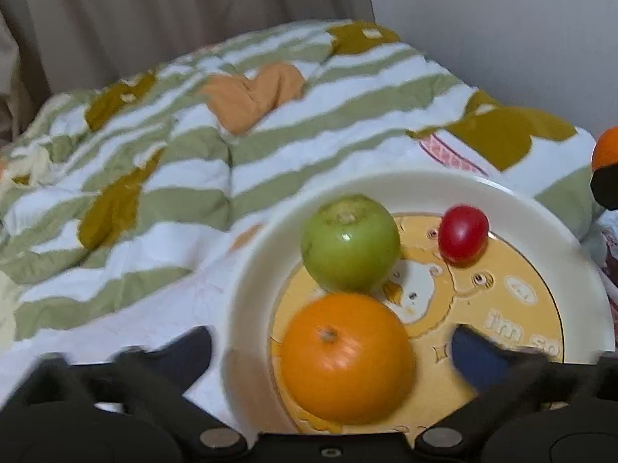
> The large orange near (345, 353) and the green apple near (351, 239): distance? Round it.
around 0.06 meters
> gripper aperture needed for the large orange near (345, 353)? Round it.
around 0.06 meters
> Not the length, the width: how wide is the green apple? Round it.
around 0.05 meters
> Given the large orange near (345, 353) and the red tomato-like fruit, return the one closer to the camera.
the large orange
